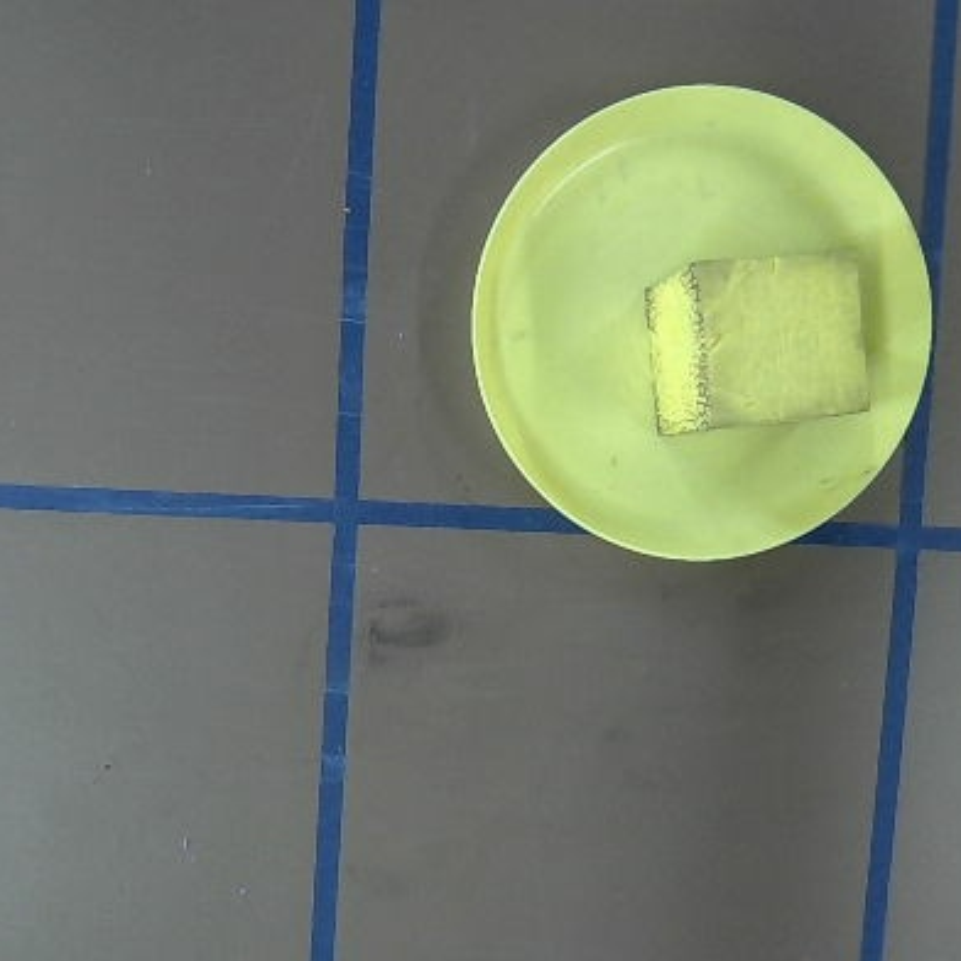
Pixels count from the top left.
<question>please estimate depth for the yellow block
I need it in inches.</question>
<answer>15.9</answer>
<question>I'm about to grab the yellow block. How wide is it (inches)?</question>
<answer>3.1</answer>
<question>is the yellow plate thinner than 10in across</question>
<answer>yes</answer>
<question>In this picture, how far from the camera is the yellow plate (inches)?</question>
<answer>18.1</answer>
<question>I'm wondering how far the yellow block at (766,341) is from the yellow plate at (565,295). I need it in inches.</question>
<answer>3.5</answer>
